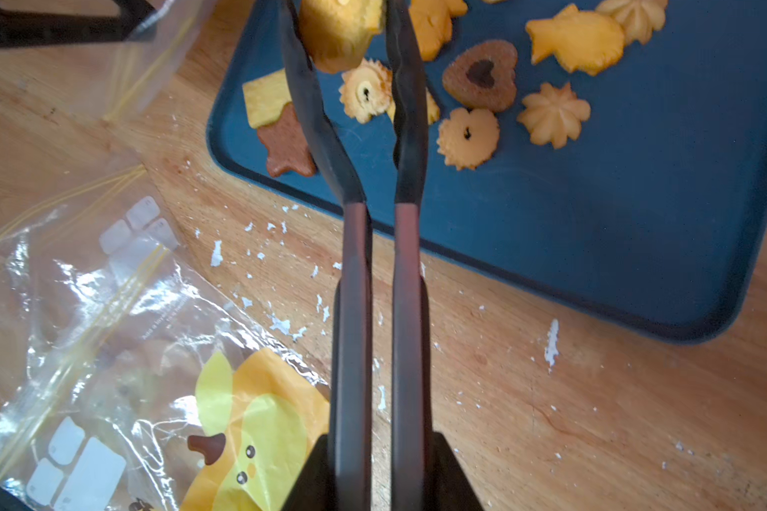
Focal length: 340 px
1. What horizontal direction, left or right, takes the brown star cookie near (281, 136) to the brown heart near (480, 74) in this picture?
right
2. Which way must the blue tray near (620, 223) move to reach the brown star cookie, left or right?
left
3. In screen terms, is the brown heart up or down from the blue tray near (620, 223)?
up
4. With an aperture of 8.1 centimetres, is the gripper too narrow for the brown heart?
No.
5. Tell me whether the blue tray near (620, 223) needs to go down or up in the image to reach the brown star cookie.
up
